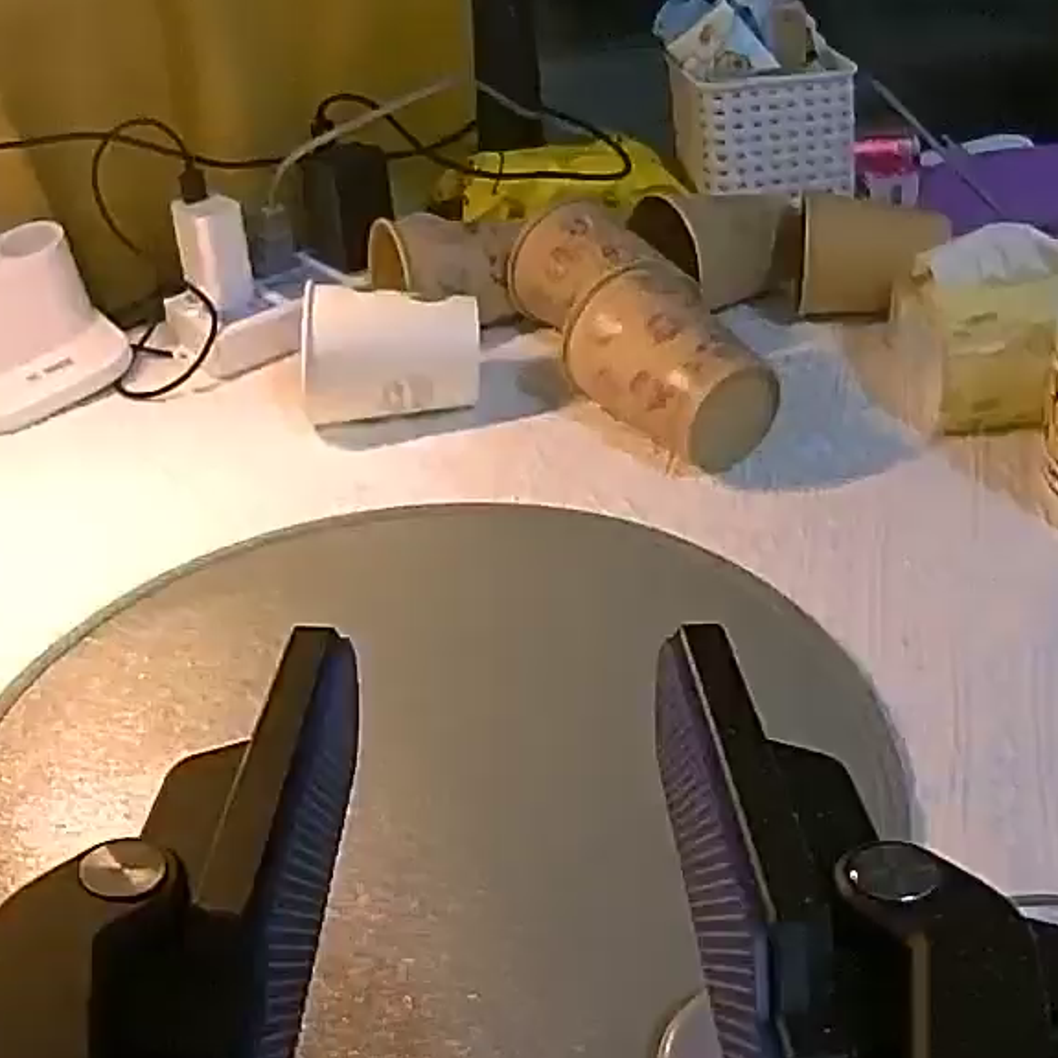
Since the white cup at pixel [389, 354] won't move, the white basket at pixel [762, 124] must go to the left in the image to meet it.
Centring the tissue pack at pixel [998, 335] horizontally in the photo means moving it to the left.
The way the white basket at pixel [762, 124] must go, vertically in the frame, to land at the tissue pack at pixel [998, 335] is down.
